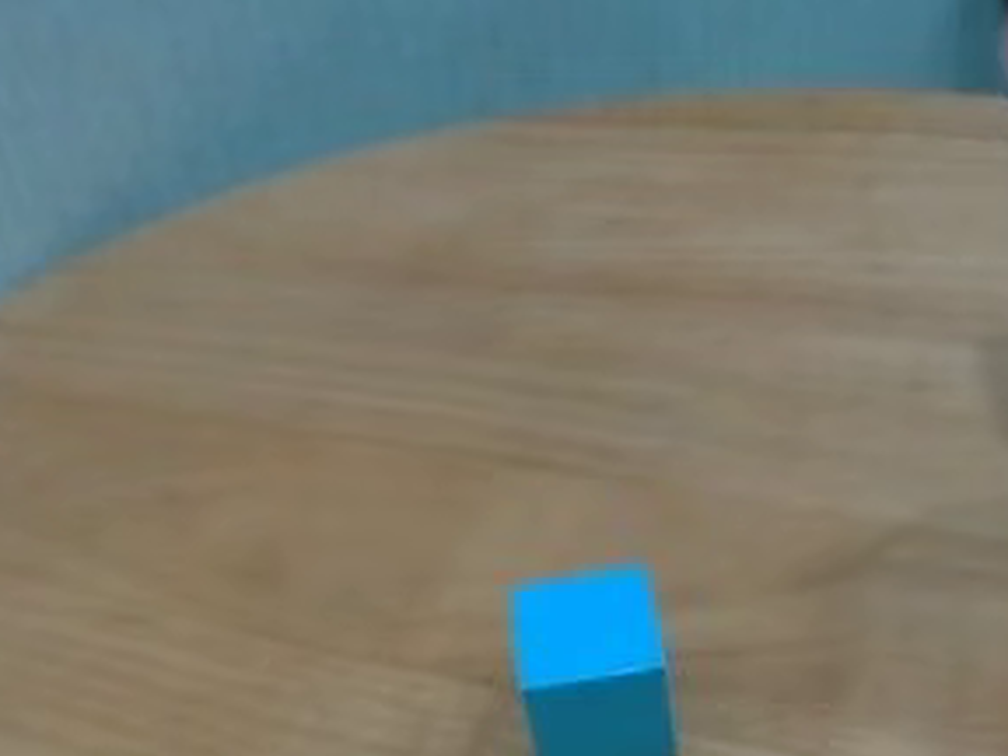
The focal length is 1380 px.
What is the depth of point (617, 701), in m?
0.28
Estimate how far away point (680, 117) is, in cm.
52.3
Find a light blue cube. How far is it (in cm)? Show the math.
Pixel: (582, 631)
Edge pixels: (520, 684), (661, 660)
Size in pixels = sqrt((661 - 520)^2 + (684 - 660)^2) = 143 px
Real size ≈ 2.9 cm
Distance = focal length * real size / size in pixels = 1380 * 2.9 / 143 = 28.0 cm
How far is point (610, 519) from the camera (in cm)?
35.6
